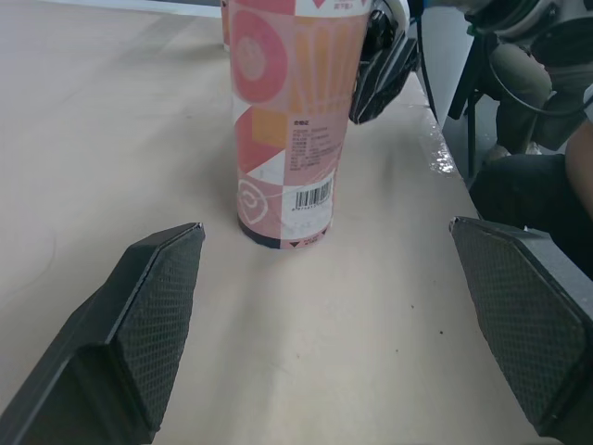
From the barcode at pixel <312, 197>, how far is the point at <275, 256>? 0.043 m
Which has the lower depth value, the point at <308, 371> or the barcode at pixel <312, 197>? the point at <308, 371>
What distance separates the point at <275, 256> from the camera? 0.219 m
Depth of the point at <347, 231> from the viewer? 0.241 m
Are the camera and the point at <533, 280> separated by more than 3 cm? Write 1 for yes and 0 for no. 1
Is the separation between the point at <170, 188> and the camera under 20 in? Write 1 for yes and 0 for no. 1
